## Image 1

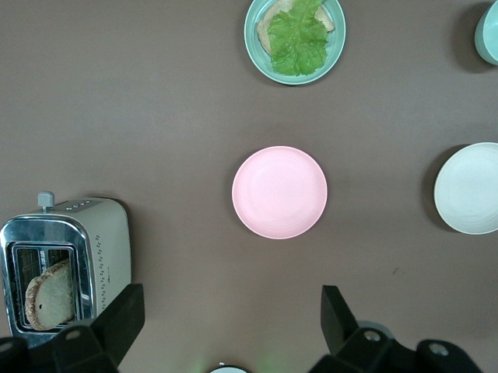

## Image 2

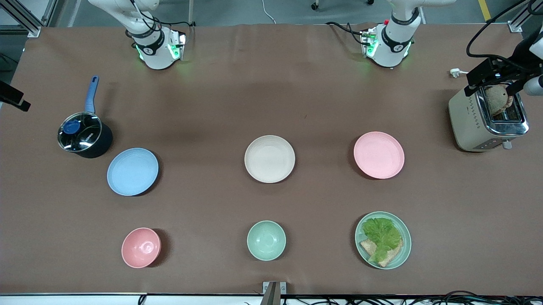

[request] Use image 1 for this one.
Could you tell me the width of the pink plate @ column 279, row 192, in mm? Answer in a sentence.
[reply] The pink plate @ column 279, row 192 has a width of 203 mm.
